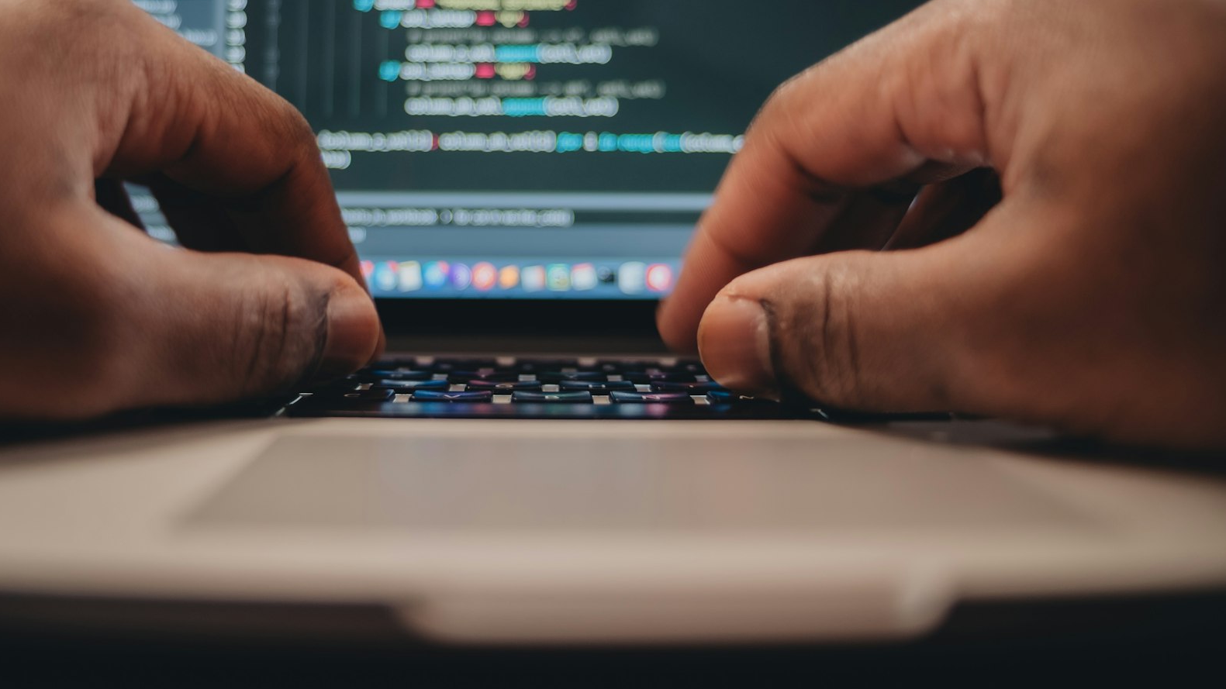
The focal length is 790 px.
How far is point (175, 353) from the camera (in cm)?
16.5
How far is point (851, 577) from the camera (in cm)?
9.4
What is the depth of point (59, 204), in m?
0.155
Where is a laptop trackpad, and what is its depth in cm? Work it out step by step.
Pixel: (623, 482)
Edge pixels: (207, 501), (1082, 519)
Apparent size = sqrt((1082 - 207)**2 + (519 - 501)**2) = 875 px
True size ~ 14.0 cm
Depth = focal length * true size / apparent size = 790 * 14.0 / 875 = 12.6 cm
